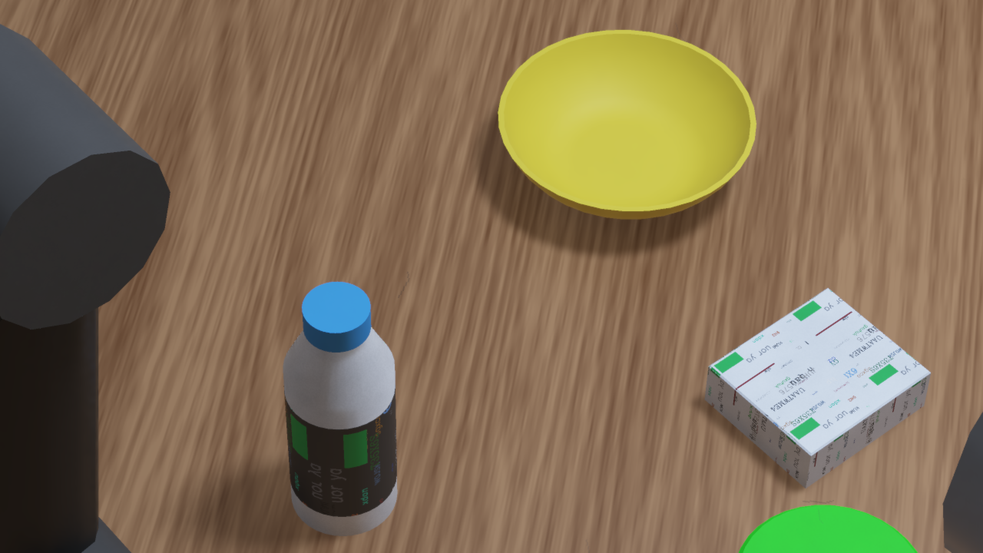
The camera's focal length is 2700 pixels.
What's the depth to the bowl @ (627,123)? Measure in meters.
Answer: 1.44 metres
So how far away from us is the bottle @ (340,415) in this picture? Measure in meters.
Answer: 1.19 metres
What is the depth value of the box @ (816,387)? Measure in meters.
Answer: 1.29 metres
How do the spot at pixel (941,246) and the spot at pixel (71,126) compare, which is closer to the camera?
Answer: the spot at pixel (71,126)
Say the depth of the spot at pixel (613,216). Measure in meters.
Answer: 1.37 metres
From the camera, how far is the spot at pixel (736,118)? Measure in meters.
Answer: 1.42 metres
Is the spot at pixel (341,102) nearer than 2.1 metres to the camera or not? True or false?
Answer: true
